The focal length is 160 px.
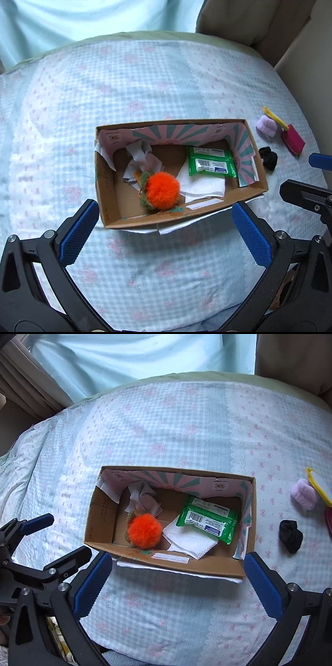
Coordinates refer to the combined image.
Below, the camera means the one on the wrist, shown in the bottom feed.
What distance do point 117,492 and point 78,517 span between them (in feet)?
0.600

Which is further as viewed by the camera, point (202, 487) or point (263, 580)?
point (202, 487)

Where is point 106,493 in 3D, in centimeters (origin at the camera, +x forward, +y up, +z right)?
(34.2, 1.7, -13.6)

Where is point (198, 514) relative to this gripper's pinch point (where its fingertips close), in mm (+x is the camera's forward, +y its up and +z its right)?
(187, 14, 57)

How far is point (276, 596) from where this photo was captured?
55 millimetres

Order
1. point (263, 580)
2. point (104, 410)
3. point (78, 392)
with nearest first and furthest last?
point (263, 580) → point (104, 410) → point (78, 392)

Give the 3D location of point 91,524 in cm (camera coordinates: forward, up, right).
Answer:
(30.7, -5.1, -16.0)

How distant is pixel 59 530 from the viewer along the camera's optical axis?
45.1 centimetres

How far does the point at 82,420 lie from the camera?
60.1 centimetres

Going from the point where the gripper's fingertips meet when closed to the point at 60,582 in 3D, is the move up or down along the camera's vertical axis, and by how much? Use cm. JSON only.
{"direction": "down", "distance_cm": 1.9}

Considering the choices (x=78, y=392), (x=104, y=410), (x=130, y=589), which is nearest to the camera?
(x=130, y=589)

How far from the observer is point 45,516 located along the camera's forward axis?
17.6 cm

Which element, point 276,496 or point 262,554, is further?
point 276,496

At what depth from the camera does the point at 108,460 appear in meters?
0.463

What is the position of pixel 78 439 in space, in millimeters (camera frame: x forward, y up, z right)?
(559, 260, -372)

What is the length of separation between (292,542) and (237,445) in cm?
27.3

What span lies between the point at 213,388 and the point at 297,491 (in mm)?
446

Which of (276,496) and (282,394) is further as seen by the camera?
(282,394)

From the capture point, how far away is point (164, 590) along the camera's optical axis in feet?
1.027

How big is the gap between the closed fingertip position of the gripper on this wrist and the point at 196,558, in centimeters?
16.4

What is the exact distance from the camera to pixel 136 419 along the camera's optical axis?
0.486m

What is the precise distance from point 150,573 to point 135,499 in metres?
0.172

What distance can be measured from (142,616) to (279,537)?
14.88 inches

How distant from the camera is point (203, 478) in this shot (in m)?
0.270

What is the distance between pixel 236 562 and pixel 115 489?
0.315 meters

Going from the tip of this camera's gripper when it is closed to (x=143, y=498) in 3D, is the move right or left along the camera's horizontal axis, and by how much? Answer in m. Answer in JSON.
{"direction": "left", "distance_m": 0.060}

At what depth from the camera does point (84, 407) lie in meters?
0.635
